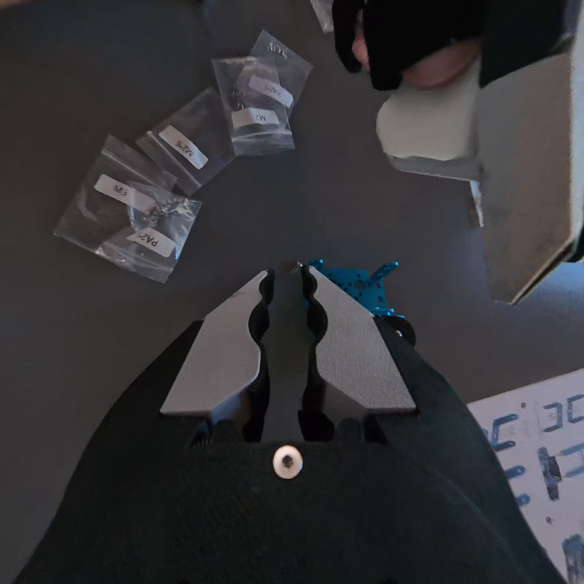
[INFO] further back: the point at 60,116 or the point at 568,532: point at 568,532
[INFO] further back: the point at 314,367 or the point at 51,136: point at 51,136
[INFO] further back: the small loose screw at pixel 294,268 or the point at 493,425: point at 493,425
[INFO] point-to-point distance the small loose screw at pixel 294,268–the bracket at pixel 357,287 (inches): 1.9
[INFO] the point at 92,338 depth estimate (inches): 5.5
